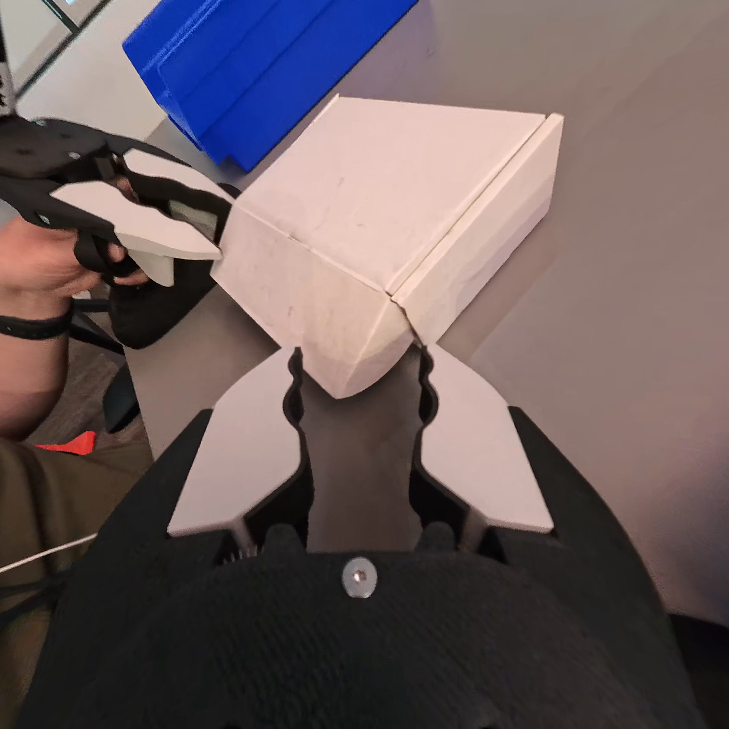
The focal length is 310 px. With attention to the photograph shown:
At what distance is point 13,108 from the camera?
194 millimetres

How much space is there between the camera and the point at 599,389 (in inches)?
5.23

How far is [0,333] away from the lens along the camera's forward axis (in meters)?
0.257

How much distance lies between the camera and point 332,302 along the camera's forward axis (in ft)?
0.464

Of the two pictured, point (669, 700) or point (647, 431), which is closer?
point (669, 700)

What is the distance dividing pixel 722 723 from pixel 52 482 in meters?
0.382

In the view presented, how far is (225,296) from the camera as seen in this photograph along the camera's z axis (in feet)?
0.881

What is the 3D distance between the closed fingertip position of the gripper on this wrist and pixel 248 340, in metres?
0.127

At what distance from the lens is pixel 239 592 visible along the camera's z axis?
0.048m

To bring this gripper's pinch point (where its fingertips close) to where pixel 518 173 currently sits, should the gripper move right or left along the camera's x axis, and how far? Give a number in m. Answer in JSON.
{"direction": "right", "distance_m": 0.066}

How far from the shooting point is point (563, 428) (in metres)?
0.133

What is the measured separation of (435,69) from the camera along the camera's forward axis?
0.264m

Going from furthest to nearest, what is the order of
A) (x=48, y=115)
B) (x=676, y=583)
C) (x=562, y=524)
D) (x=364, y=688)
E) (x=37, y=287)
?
(x=48, y=115) → (x=37, y=287) → (x=676, y=583) → (x=562, y=524) → (x=364, y=688)

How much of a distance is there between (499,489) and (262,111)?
1.255ft

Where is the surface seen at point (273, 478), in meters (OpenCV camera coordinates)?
(-0.021, 0.026, 0.071)

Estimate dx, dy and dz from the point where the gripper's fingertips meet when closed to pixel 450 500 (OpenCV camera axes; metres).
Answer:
(0.020, 0.036, -0.079)

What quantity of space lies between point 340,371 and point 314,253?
5.9cm

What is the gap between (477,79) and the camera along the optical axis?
236mm

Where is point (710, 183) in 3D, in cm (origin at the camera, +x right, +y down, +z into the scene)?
(16.3, -8.5, 14.4)

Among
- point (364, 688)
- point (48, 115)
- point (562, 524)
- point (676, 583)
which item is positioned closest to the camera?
point (364, 688)

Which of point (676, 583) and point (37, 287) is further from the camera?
point (37, 287)

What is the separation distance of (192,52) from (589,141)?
0.986ft

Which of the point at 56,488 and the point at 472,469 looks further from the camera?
the point at 56,488

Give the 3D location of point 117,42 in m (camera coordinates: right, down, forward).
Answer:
(-1.455, -1.895, 1.801)

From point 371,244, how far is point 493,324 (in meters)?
0.077

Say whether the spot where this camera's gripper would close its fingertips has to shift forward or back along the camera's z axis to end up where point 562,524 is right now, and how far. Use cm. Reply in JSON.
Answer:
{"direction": "back", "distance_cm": 8.3}

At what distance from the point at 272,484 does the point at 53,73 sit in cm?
295.9
